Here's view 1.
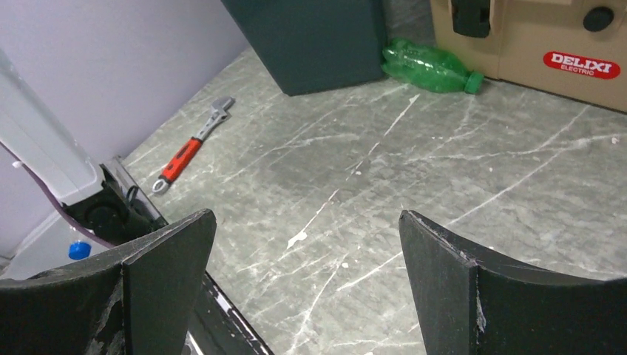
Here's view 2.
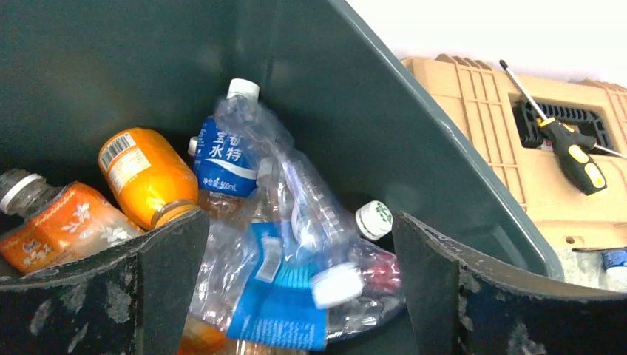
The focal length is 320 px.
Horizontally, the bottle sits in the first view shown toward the right.
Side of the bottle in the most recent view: left.
